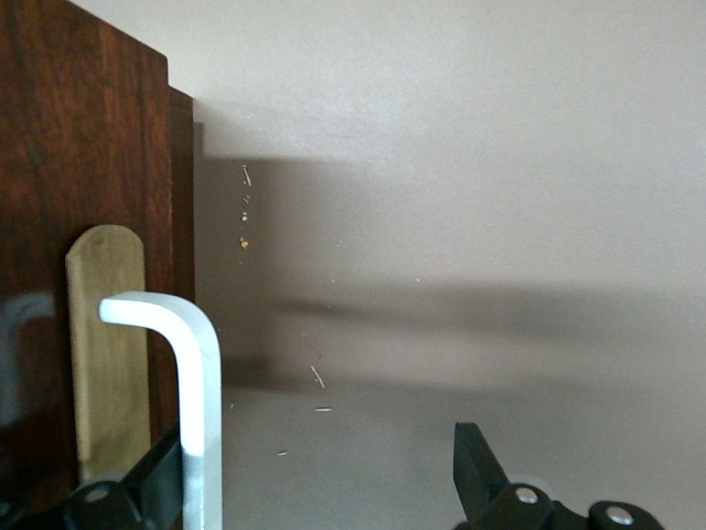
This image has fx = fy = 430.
Operator: Sideways, where's the white handle at column 199, row 374 compared to the fingertips? Tell me briefly.
Robot: Looks like 0.037 m to the left.
